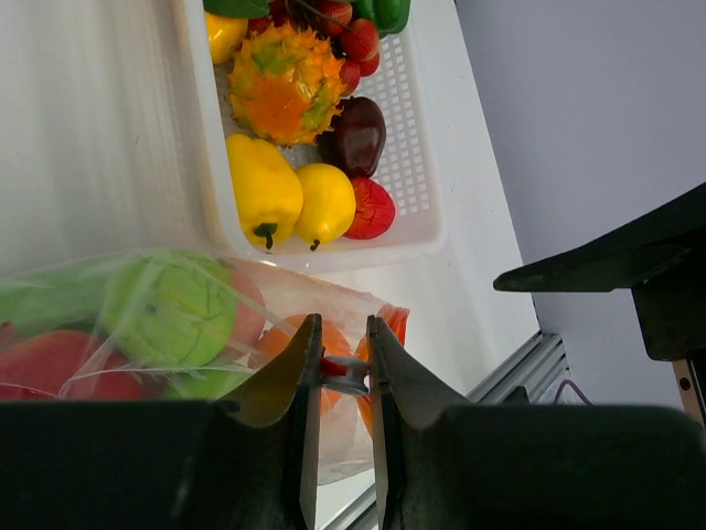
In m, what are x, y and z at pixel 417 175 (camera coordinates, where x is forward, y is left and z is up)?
(0.469, -0.069, 0.102)

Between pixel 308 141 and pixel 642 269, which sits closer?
pixel 642 269

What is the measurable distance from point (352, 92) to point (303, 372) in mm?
422

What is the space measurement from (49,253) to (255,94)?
192 millimetres

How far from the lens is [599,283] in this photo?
0.702ft

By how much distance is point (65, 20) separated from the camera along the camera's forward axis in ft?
1.069

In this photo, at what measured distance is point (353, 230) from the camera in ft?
1.440

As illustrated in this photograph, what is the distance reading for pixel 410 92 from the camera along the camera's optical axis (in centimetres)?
46.8

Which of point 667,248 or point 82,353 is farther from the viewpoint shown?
point 82,353

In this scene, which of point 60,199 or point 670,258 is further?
point 60,199

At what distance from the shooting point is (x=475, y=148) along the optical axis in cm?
74.7

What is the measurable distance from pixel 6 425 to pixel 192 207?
1.208 ft

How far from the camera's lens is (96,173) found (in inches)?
12.85

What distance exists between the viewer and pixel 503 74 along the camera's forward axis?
2.686 ft

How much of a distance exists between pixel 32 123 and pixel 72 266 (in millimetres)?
106

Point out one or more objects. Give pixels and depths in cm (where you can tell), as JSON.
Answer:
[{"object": "yellow pear", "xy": [323, 202], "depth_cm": 37.6}, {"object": "yellow pepper", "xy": [263, 188], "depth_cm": 33.9}, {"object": "white tray", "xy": [331, 248]}, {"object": "dark plum", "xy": [355, 133], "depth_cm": 43.2}, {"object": "spiky orange melon", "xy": [285, 86], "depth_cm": 33.9}]

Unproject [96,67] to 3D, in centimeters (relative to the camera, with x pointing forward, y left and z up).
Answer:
(33.6, 20.4, 15.9)

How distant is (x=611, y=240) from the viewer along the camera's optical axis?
18.8 cm
